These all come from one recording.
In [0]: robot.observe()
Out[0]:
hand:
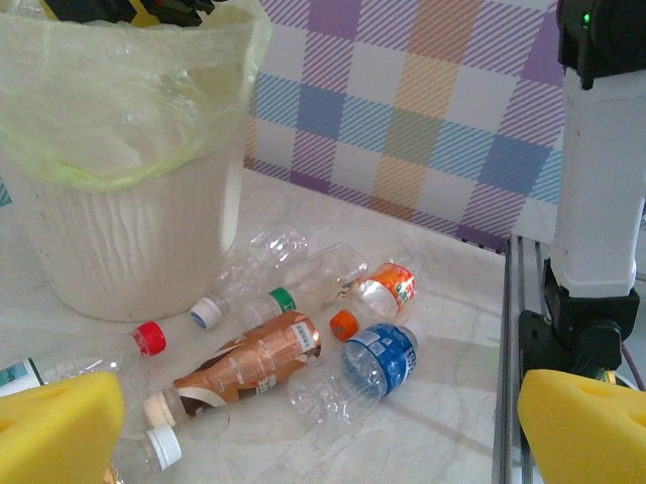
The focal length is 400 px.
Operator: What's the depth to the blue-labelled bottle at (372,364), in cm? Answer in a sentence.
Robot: That's 37.4 centimeters.
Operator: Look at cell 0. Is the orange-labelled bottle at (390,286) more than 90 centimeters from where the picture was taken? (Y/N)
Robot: N
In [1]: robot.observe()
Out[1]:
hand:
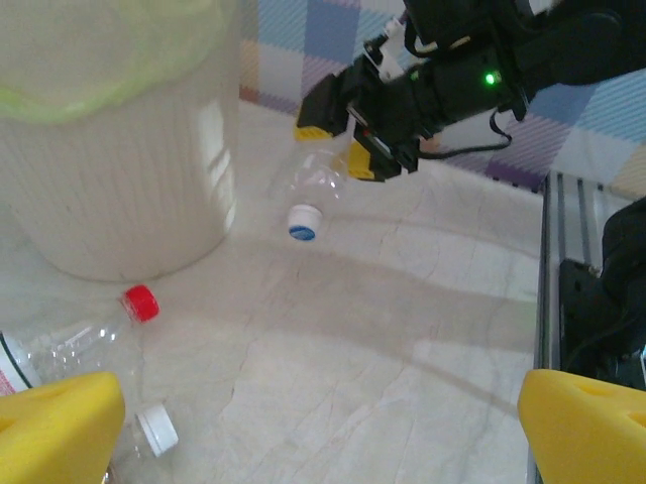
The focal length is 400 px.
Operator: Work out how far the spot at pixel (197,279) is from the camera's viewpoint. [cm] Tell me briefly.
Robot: Depth: 40.3 centimeters.
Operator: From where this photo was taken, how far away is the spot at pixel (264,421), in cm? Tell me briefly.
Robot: Depth: 31.1 centimeters.
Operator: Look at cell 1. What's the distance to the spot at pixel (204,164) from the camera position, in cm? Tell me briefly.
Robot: About 33.9 centimeters from the camera.
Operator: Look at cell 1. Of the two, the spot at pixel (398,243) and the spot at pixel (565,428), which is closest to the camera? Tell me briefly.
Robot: The spot at pixel (565,428), I think.
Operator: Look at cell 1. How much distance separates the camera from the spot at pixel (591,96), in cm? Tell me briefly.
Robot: 54.3 centimeters.
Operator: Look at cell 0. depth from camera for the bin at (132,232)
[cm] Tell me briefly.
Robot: 35.3 centimeters.
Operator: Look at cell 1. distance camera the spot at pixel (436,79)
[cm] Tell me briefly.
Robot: 30.0 centimeters or so.
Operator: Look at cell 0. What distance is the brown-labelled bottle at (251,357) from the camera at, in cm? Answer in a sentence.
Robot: The depth is 35.6 centimeters.
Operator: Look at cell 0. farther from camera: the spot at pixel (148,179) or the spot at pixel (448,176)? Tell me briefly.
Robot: the spot at pixel (448,176)
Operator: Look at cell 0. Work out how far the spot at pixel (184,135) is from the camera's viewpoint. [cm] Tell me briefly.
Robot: Around 31.4 centimeters.
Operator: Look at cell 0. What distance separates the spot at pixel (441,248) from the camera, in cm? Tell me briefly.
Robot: Roughly 63.9 centimeters.
